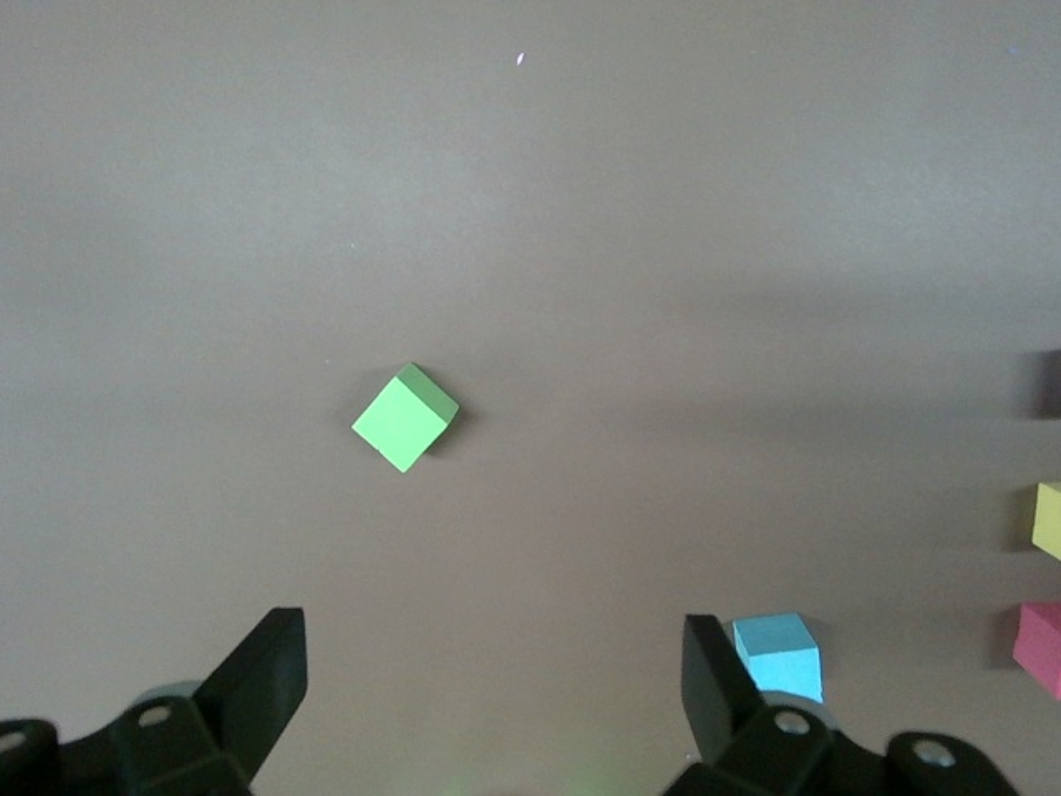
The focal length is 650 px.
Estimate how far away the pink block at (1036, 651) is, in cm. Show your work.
Physical size ≈ 6.8 cm
Edge pixels: (1036, 602), (1036, 679)
Size in the image = 679 - 602 = 77 px
Depth = focal length * physical size / size in the image = 650 * 6.8 / 77 = 57.4 cm
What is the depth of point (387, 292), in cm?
57.0
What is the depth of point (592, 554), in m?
0.620
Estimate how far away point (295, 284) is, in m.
0.574
